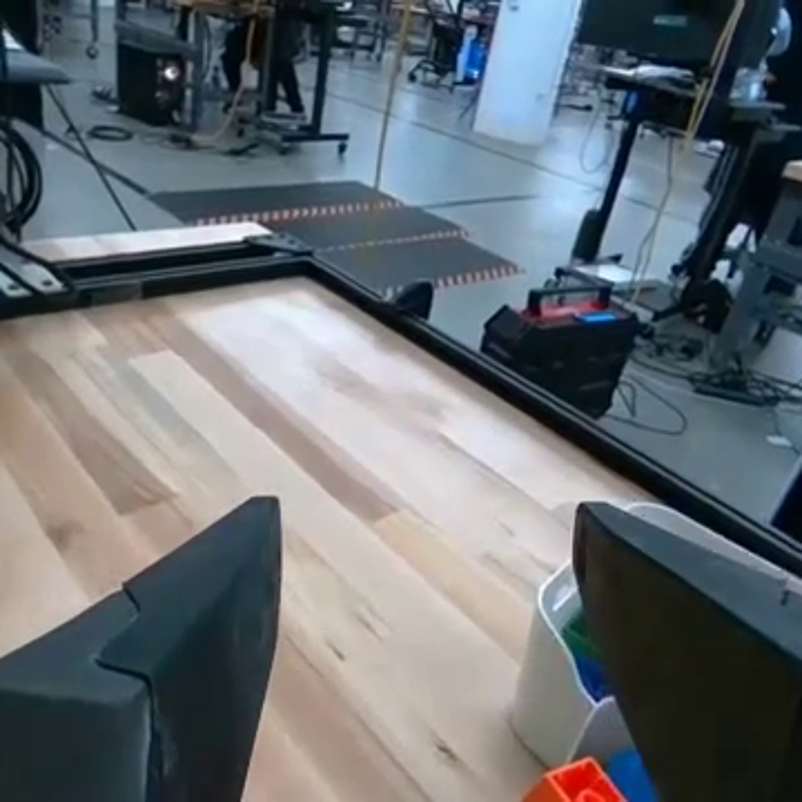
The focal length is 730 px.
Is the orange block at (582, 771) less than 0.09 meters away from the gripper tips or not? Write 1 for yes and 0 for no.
0
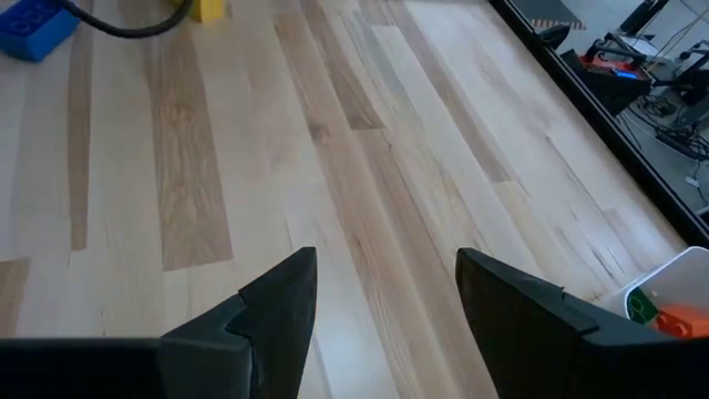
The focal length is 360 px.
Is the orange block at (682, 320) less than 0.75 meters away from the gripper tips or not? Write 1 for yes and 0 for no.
1
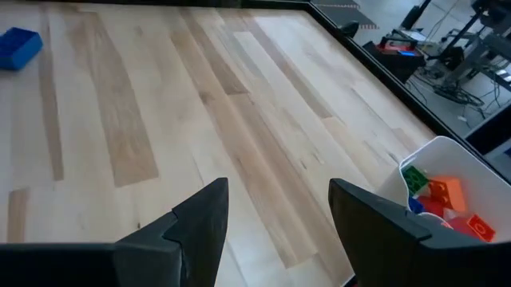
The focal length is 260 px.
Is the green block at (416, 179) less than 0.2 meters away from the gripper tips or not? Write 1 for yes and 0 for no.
0
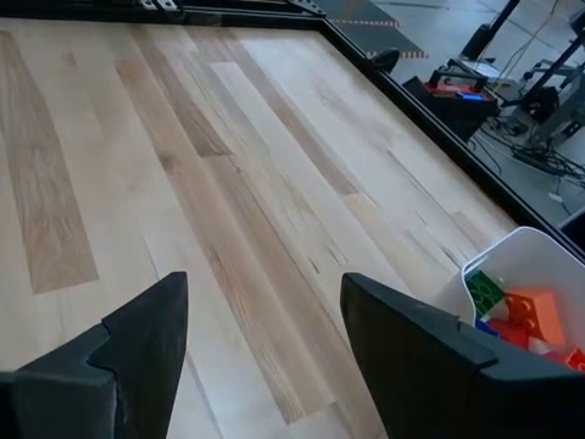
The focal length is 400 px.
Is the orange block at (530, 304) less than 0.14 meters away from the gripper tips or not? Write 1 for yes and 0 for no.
0
